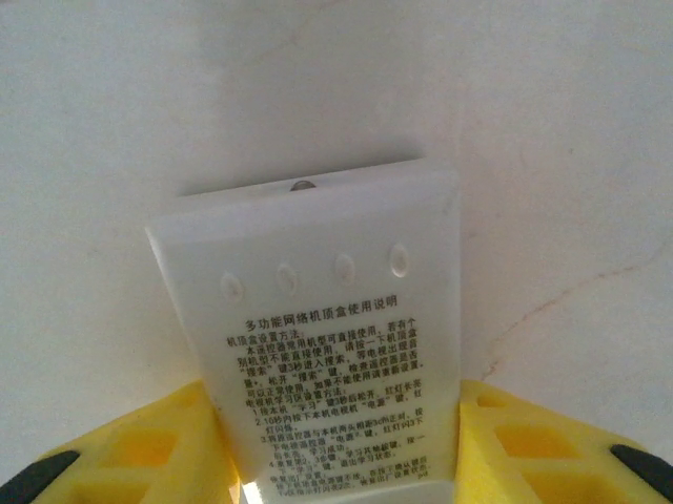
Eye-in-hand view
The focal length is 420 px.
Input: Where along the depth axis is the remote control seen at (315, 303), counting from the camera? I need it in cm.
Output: 6.6 cm or so.
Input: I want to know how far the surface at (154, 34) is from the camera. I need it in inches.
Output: 2.4 in from the camera.
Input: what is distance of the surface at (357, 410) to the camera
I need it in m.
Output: The camera is 0.074 m from the surface at (357, 410).
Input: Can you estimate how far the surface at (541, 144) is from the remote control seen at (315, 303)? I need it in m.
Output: About 0.050 m, straight-line.
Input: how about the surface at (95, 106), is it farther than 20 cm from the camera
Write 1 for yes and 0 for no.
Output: 0
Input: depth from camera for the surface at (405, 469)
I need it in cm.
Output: It's about 8.1 cm away.
